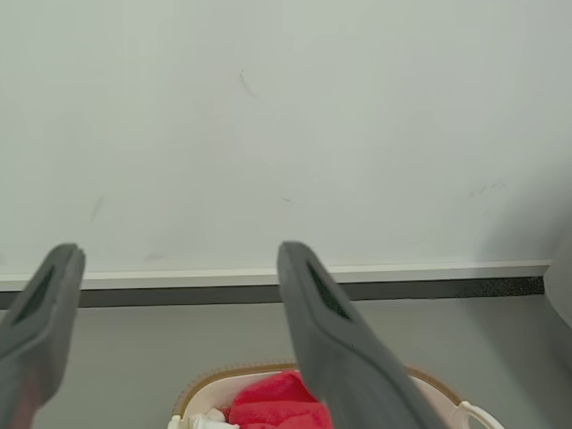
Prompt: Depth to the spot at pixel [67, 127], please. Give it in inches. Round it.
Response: approx. 23in

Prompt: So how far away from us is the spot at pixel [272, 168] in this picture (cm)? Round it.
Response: approx. 68cm

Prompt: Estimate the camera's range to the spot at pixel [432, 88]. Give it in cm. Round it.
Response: approx. 67cm

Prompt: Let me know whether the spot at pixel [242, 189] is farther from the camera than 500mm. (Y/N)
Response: Y

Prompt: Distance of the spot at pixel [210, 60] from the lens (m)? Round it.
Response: approx. 0.58m

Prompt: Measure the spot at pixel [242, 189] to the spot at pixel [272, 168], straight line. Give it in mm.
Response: approx. 50mm

